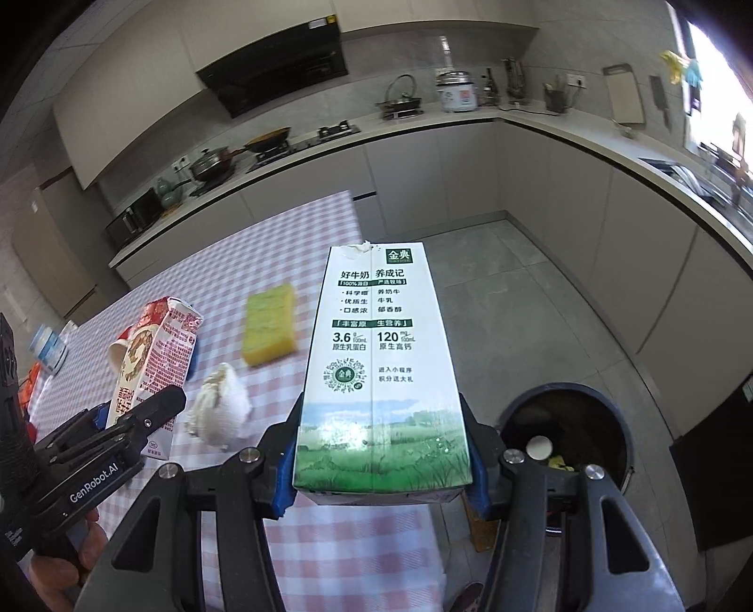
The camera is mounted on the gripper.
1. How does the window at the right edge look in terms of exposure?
The window looks very bright and washed out.
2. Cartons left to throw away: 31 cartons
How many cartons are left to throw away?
31 cartons
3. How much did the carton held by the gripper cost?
I can't tell the carton's price from the photo.
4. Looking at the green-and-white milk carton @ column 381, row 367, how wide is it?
5.3 centimeters
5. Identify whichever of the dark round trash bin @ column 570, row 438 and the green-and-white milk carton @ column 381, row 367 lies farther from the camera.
the dark round trash bin
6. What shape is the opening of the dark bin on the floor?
The opening of the bin is round.
